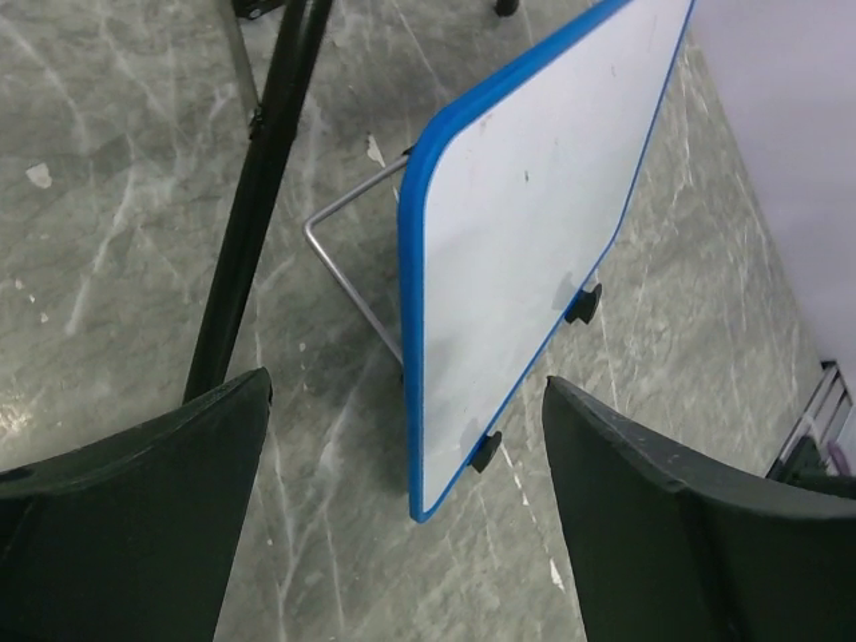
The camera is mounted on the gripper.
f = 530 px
How far forward is the board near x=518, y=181, measured from the fingertips along where the gripper points in cm? Leave out the unit. Answer: 7.0
Gripper pointing at the board with under 2 cm of offset from its axis? Answer: no
